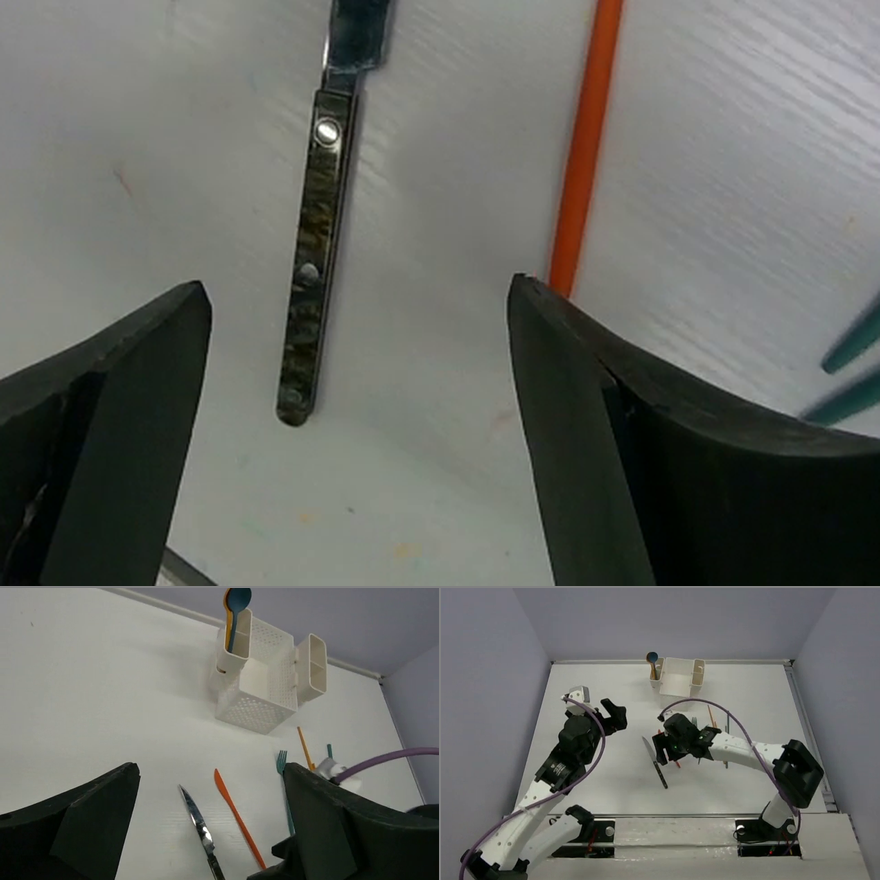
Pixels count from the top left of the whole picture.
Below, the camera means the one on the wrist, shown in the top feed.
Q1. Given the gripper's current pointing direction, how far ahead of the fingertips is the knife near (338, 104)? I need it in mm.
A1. Around 75mm.

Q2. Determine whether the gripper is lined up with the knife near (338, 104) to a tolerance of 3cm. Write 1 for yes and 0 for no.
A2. 1

